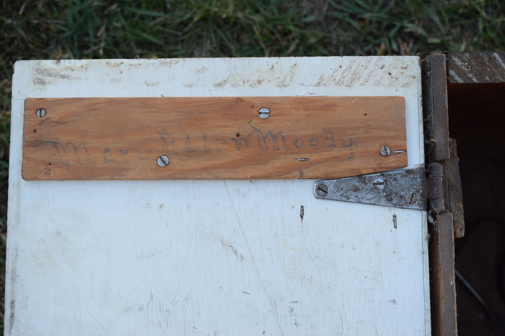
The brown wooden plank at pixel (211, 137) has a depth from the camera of 14.6 inches.
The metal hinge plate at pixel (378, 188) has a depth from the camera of 14.6 inches.
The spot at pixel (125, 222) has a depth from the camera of 14.8 inches.
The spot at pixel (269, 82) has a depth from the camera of 15.0 inches.
